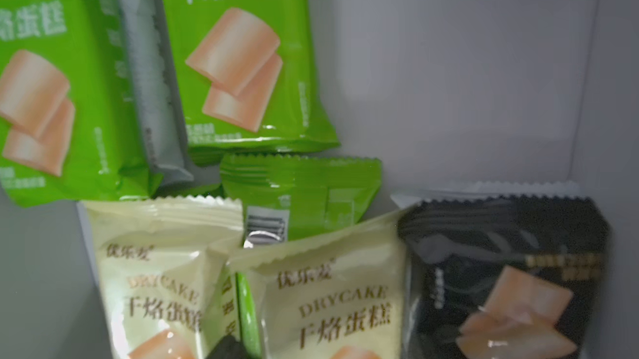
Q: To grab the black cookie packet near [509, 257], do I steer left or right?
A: right
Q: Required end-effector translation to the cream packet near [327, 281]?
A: left: 1 mm, then up: 15 mm, then forward: 5 mm
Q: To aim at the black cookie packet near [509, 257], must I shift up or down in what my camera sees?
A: up
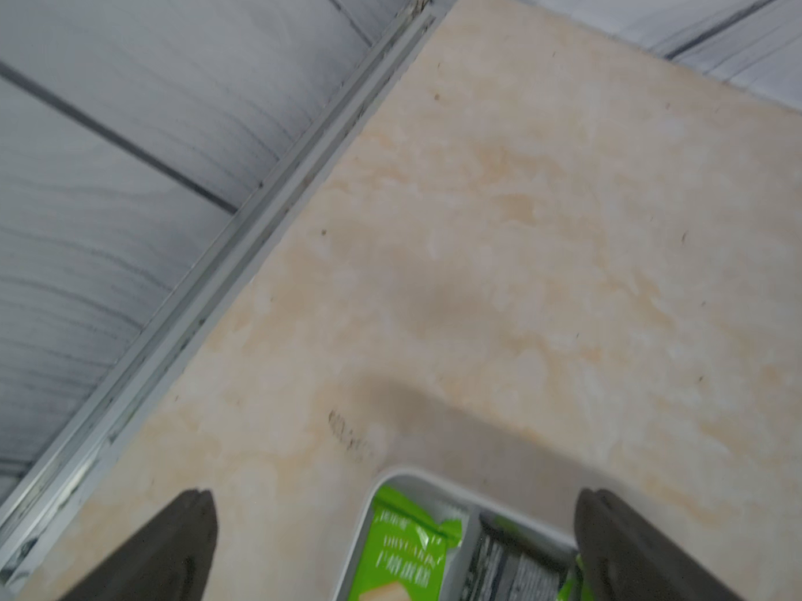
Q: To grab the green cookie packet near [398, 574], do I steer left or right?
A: right
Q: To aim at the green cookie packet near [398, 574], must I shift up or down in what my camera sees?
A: down
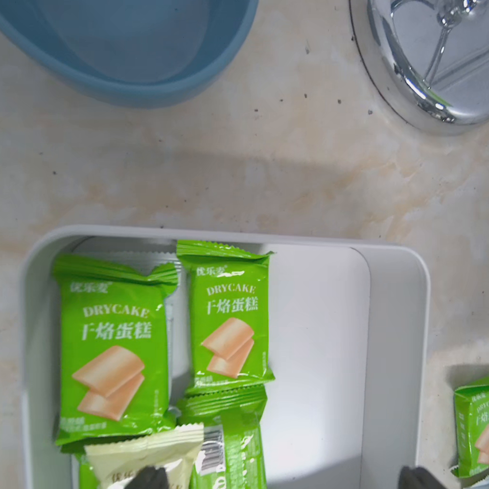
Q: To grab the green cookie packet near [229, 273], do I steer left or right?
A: left
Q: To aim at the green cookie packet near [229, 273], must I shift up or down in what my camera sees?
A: up
